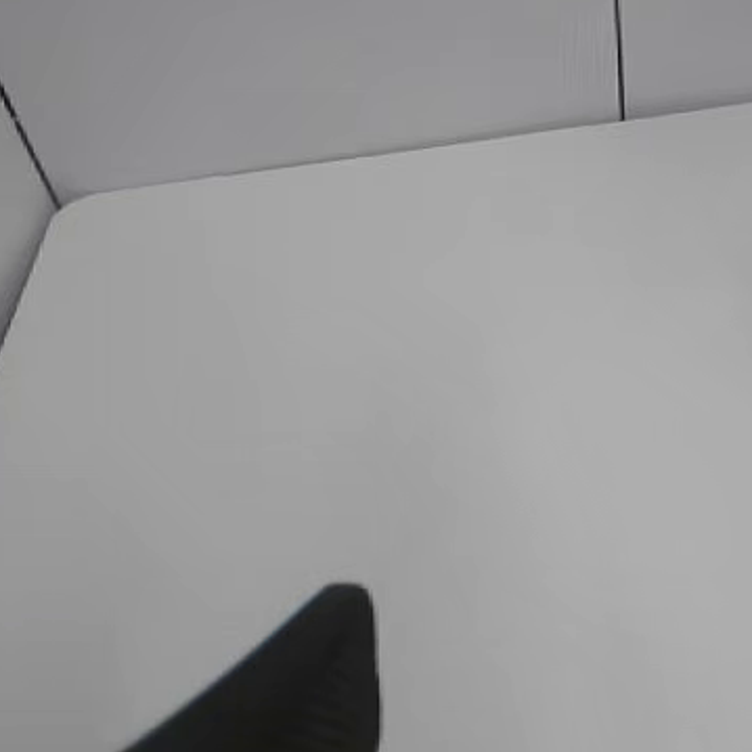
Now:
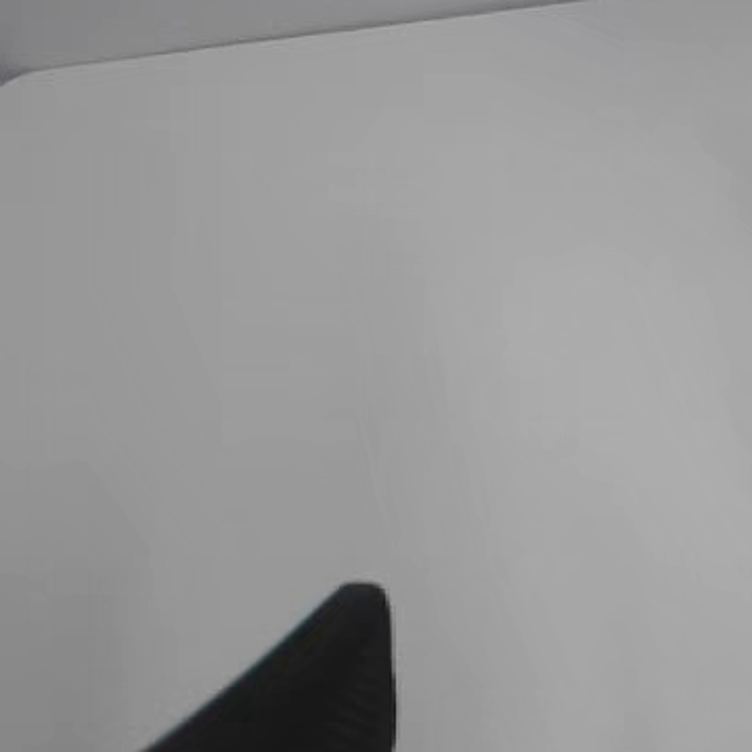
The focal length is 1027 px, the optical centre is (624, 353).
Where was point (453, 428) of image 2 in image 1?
[486, 536]
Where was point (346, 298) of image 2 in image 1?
[385, 409]
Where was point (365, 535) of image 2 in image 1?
[402, 642]
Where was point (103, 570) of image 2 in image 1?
[151, 677]
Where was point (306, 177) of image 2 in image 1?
[348, 292]
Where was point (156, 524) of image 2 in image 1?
[202, 632]
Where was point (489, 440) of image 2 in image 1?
[520, 548]
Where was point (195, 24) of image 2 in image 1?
[247, 149]
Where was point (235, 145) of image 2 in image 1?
[282, 262]
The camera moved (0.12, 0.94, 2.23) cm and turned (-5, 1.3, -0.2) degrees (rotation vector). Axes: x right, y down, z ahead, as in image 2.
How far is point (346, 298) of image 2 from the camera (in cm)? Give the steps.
In image 1: (385, 409)
Lens distortion: small
With the camera's turn undone = (385, 409) rotated by (5, -1.3, 0.2) degrees = (360, 318)
Disparity in y = 318 - 298 = 20 px
Pixels from centre = 318 - 353 = -35 px
Depth = (focal length × move down - pixels from centre × move ahead) / disparity = (1027 × 0.94 - (-35) × 2.23) / 20 = (965.38 - (-78.05)) / 20 = 1043.43 / 20 = 52.2 cm
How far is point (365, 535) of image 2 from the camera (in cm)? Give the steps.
In image 1: (402, 642)
Lens distortion: small
With the camera's turn undone = (402, 642) rotated by (5, -1.3, 0.2) degrees = (381, 548)
Disparity in x = 381 - 365 = 16 px
Pixels from centre = 381 - 624 = -243 px
Depth = (focal length × move right - pixels from centre × move ahead) / disparity = (1027 × 0.12 - (-243) × 2.23) / 16 = (123.24 - (-541.89)) / 16 = 665.13 / 16 = 41.6 cm
